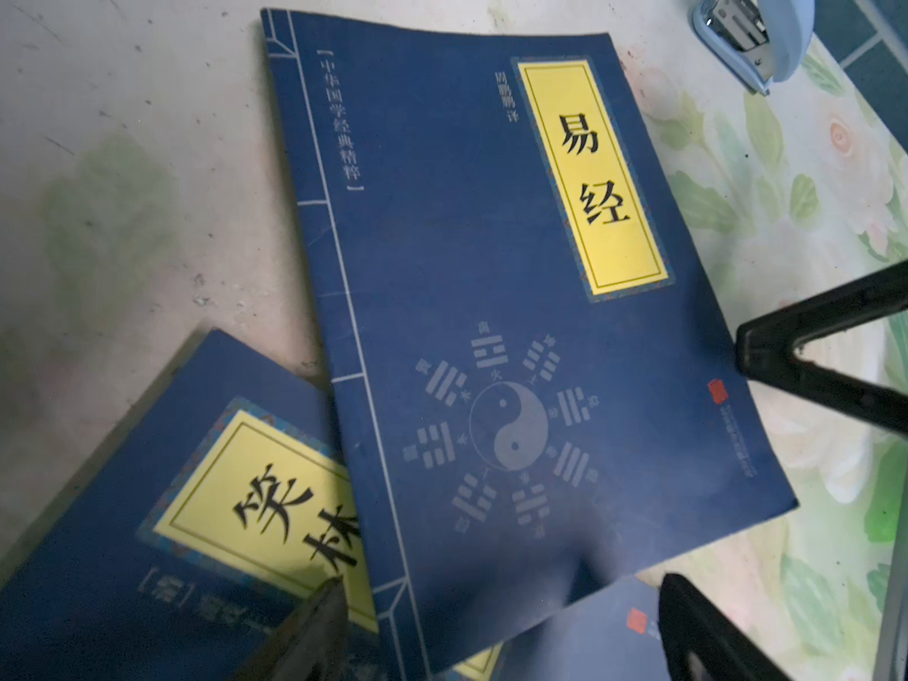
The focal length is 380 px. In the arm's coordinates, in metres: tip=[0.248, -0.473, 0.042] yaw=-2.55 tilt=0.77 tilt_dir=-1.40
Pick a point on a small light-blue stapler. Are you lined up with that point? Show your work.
Small light-blue stapler: at (744, 40)
Where the gripper would land if lowered vertically: (489, 587)
Offset right in the picture: about 0.151 m
Offset up in the picture: about 0.241 m
Picture right, in the arm's axes = (cos(yaw), sin(yaw)) = (cos(-2.55), sin(-2.55)) = (-0.830, -0.558)
Picture up, in the arm's axes = (-sin(yaw), cos(yaw)) = (0.558, -0.830)
Move = offset right * picture right + offset up * picture up = 0.151 * (-0.830, -0.558) + 0.241 * (0.558, -0.830) = (0.009, -0.284) m
Goal = tip + move = (0.248, -0.473) + (0.009, -0.284) = (0.257, -0.757) m
Distance to move = sqrt(0.009^2 + (-0.284)^2) = 0.284 m
Lined up (within 0.02 m)? 0.284 >= 0.02, so no
